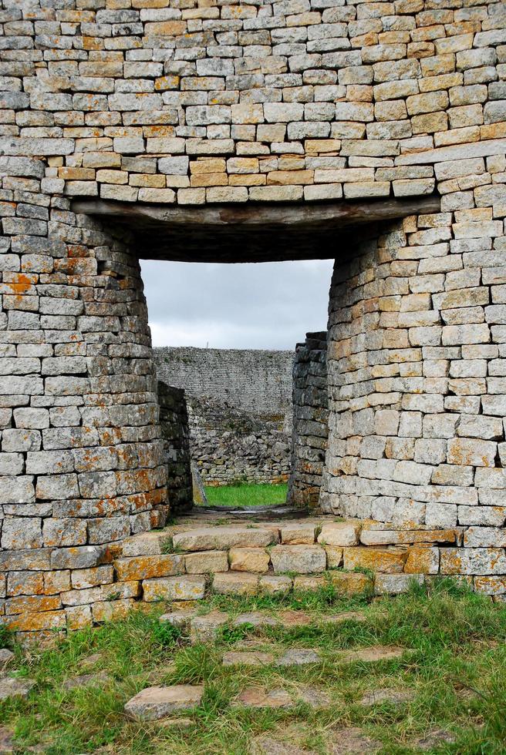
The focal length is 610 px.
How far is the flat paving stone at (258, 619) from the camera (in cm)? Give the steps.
Opposite edges: (233, 621), (277, 620)
True span ≈ 34.1 cm
Span in pixels = √((277 - 233)² + (621 - 620)²) = 44 px
Depth = focal length × true span / span in pixels = 610 × 34.1 / 44 = 472.8 cm
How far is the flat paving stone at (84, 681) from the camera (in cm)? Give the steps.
Opposite edges: (63, 686), (111, 677)
True span ≈ 34.0 cm
Span in pixels = √((111 - 63)² + (686 - 677)²) = 49 px
Depth = focal length × true span / span in pixels = 610 × 34.0 / 49 = 423.3 cm
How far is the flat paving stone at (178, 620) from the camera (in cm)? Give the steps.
Opposite edges: (159, 617), (191, 621)
True span ≈ 25.1 cm
Span in pixels = √((191 - 159)² + (621 - 617)²) = 32 px
Depth = focal length × true span / span in pixels = 610 × 25.1 / 32 = 478.5 cm
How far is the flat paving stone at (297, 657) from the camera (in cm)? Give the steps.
Opposite edges: (275, 661), (319, 658)
True span ≈ 30.5 cm
Span in pixels = √((319 - 275)² + (661 - 658)²) = 44 px
Depth = focal length × true span / span in pixels = 610 × 30.5 / 44 = 422.8 cm
